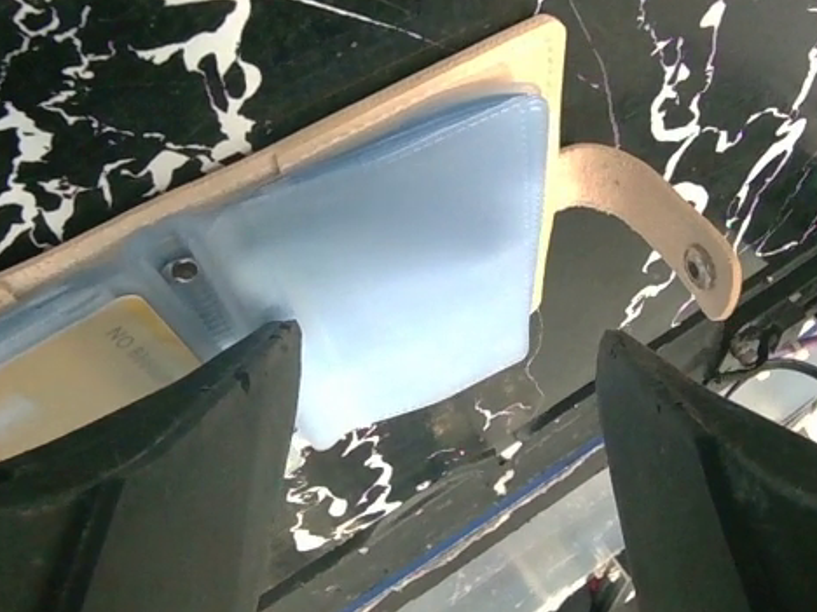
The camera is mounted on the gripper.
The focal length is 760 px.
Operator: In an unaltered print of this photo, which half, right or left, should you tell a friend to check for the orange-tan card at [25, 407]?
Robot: Left
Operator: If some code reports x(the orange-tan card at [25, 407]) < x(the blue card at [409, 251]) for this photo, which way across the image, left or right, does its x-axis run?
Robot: Right
